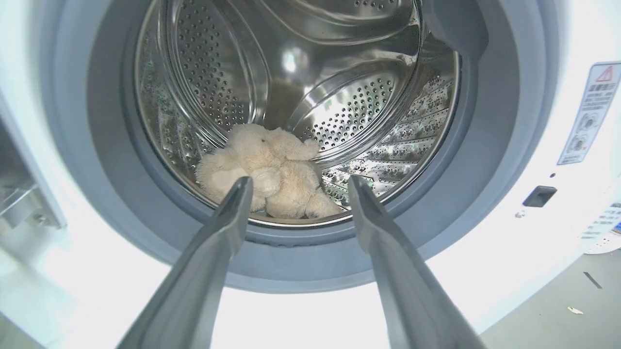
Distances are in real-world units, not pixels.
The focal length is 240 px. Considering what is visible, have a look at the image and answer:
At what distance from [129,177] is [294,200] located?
0.852 feet

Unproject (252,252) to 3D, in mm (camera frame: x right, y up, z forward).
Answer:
(-62, -97, 270)

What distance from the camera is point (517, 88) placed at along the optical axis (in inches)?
5.51

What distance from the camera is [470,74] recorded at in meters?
0.177

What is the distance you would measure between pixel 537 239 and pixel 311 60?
44.6cm

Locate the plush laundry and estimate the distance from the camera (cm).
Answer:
(267, 167), 39.2 cm

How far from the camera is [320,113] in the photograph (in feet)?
1.759

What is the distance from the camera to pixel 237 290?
0.847 ft

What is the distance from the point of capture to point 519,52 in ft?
0.414

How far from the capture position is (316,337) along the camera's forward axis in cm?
29.8

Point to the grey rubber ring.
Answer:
(301, 261)

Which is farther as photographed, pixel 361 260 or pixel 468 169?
pixel 361 260

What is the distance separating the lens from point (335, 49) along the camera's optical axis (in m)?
0.476

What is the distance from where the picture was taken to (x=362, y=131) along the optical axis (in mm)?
562

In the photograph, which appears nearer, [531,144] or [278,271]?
[531,144]

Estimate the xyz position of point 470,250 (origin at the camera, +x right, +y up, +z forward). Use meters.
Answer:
(0.167, -0.085, 0.234)

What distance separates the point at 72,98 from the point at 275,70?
1.264 feet

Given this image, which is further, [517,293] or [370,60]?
[370,60]

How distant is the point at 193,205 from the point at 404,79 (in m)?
0.493
